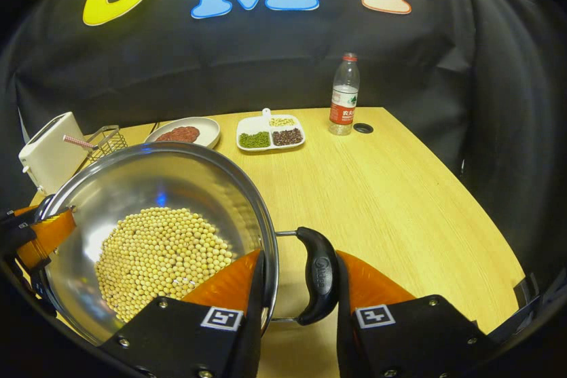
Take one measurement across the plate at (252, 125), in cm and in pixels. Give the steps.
True size ≈ 16.8 cm
Edge pixels: (235, 132), (301, 126)
Apparent size = √((301 − 235)² + (132 − 126)²) = 66 px
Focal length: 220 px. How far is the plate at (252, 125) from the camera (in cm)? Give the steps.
Depth = focal length × true size ÷ apparent size = 220 × 16.8 ÷ 66 = 56.0 cm
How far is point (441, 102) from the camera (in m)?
0.664
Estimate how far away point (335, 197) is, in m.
0.376
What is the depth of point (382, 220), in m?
0.330
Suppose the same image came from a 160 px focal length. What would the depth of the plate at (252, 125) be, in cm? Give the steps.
Depth = focal length × true size ÷ apparent size = 160 × 16.8 ÷ 66 = 40.7 cm
